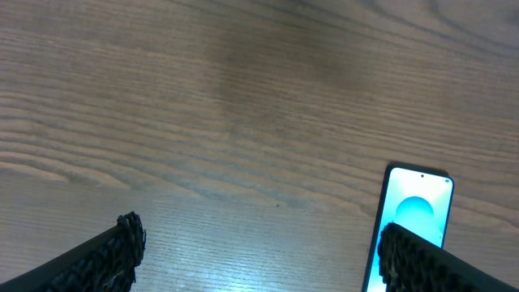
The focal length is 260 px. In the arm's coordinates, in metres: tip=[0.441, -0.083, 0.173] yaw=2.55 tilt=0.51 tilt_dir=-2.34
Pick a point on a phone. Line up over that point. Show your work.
Phone: pixel (415, 202)
Going straight down, the gripper lands at: (242, 187)
Gap right in the picture ≈ 0.184 m
Gap up in the picture ≈ -0.014 m
Picture right, in the arm's axes = (cos(yaw), sin(yaw)) = (cos(2.55), sin(2.55)) = (-0.830, 0.558)
Picture up, in the arm's axes = (-sin(yaw), cos(yaw)) = (-0.558, -0.830)
Move = gap right * picture right + gap up * picture up = 0.184 * (-0.830, 0.558) + (-0.014) * (-0.558, -0.830) = (-0.145, 0.114) m
Goal = tip + move = (0.441, -0.083) + (-0.145, 0.114) = (0.296, 0.031) m
Distance to move = sqrt((-0.145)^2 + 0.114^2) = 0.184 m
Already lined up (within 0.02 m)? 0.184 >= 0.02, so no
